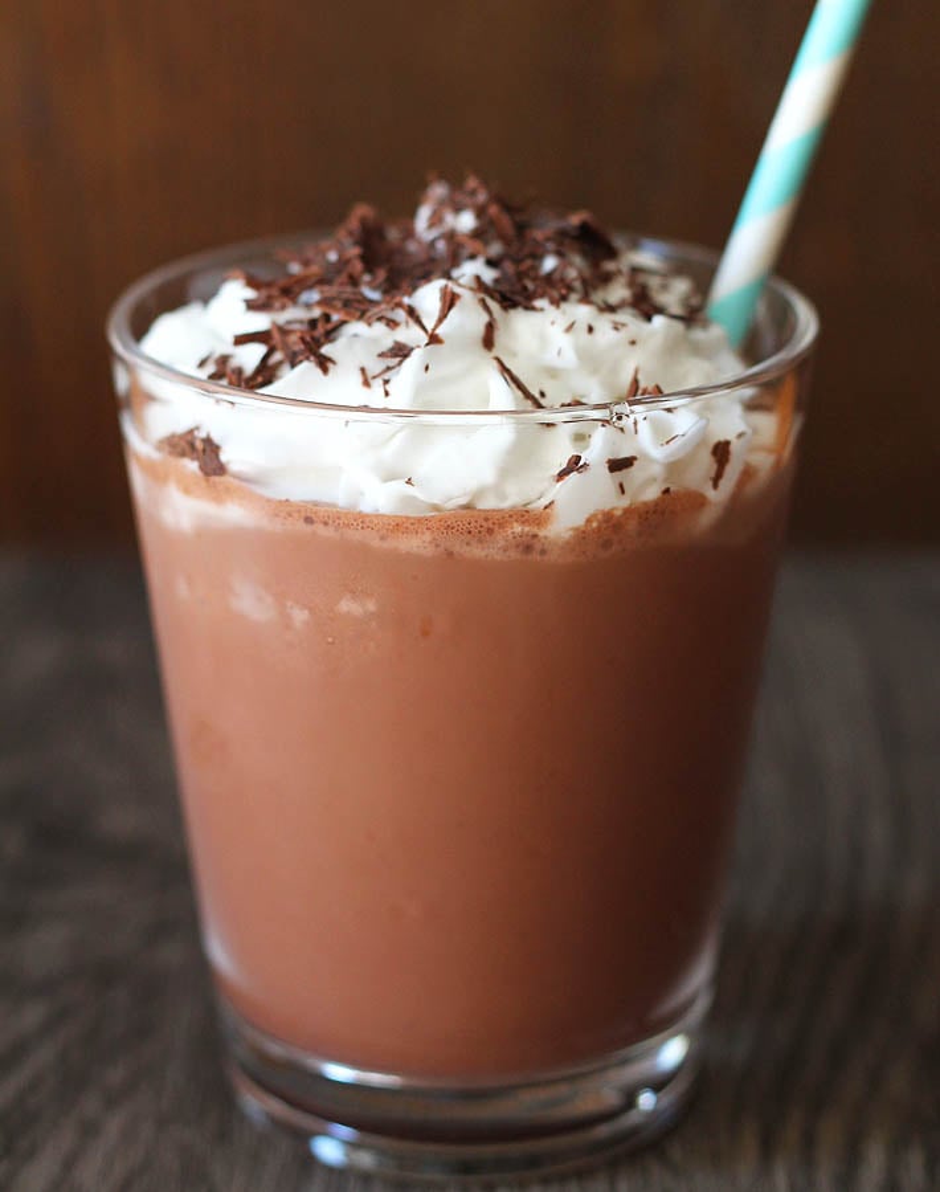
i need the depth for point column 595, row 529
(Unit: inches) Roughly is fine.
Depth: 11 in.
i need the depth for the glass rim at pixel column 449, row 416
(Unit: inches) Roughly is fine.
Depth: 11 in.
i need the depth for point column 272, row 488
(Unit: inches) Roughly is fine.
Depth: 11 in.
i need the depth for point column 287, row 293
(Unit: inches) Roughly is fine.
Depth: 12 in.
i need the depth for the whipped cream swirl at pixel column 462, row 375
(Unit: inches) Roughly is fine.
Depth: 11 in.
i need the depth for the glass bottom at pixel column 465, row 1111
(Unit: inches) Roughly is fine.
Depth: 12 in.
